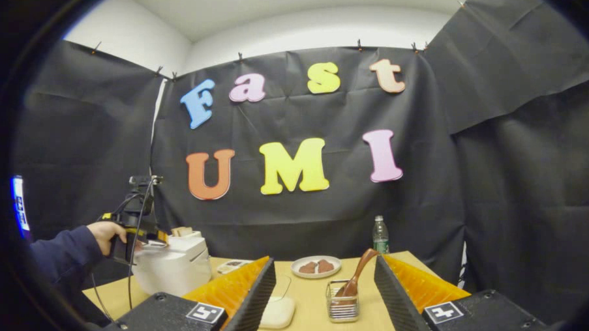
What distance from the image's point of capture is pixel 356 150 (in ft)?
3.379

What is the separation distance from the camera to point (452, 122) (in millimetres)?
889

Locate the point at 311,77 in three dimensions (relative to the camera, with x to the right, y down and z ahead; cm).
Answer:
(8.5, -59.3, 113.7)

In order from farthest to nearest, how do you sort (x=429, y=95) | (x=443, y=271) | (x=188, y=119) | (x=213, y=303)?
(x=188, y=119)
(x=429, y=95)
(x=443, y=271)
(x=213, y=303)

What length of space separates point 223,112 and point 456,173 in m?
1.375

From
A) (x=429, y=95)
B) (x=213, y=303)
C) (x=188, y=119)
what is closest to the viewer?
(x=213, y=303)

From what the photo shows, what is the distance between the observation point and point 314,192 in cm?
103.1

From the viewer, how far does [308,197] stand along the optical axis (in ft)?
3.382

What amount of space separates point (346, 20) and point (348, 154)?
132.1cm

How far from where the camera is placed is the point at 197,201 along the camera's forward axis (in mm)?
1075

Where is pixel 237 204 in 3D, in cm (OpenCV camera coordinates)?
(-30.3, 22.6, 106.4)

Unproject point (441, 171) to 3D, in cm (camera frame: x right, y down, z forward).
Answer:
(75.7, 2.2, 89.7)

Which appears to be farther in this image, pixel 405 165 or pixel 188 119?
pixel 188 119

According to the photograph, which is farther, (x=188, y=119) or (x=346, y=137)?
(x=188, y=119)

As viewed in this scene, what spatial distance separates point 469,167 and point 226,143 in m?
1.314

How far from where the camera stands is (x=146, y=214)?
401mm

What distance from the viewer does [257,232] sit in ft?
3.345

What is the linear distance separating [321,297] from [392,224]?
24.03 inches

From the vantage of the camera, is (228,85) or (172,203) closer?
(172,203)

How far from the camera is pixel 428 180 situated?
3.016ft

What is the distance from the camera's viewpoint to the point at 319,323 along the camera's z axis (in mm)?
354

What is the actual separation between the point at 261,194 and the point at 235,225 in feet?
0.768

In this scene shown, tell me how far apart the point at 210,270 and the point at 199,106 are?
1.067m
